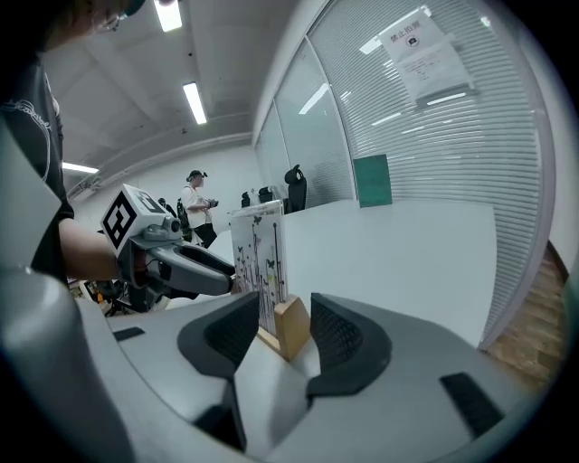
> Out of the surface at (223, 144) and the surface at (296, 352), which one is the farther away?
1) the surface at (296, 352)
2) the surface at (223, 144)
2
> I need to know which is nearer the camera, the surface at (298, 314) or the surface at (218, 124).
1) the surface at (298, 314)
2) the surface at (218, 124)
1
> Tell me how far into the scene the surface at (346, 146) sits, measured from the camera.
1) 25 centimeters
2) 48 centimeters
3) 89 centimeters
3
